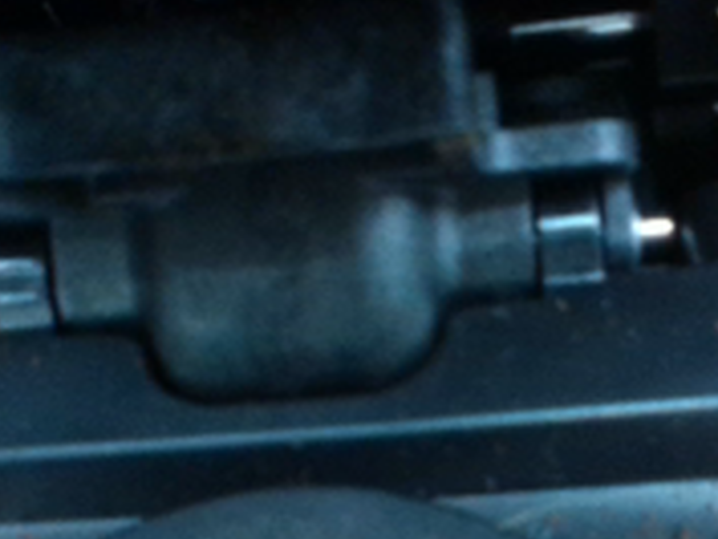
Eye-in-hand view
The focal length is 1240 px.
Question: From the camera's point of view, is the surface at column 273, row 91 or the surface at column 663, row 310 farther away?
Answer: surface at column 663, row 310

Question: Compute the depth of the surface at column 176, row 87 in camera coordinates. Use centimetres. Digits only.
Answer: 7.0

Question: Depth estimate for the surface at column 131, row 374, please. Use centimetres. Digits only.
Answer: 9.6

Question: How far does the camera sit from the surface at column 363, row 439? Use centimetres. Digits only.
Answer: 9.1

